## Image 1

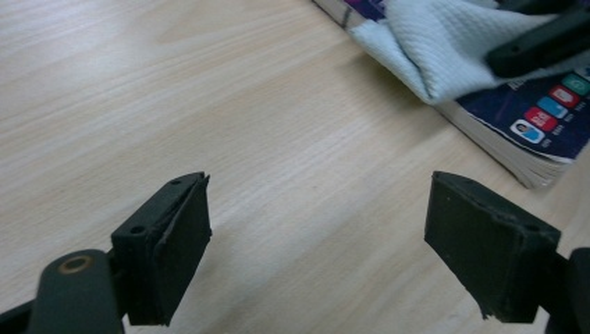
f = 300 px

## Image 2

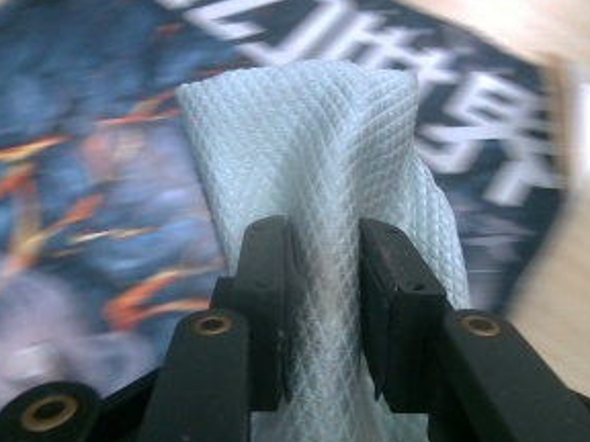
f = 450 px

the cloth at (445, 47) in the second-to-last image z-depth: 5.6 in
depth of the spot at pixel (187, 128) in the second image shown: 4.7 in
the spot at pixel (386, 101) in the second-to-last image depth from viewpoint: 6.3 in
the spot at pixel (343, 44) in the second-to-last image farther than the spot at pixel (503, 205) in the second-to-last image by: 4.2 in
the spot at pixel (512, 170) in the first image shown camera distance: 5.6 in
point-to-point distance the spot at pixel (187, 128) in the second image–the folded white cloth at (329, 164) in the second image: 1.9 in
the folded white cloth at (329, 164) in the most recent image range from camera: 3.6 in
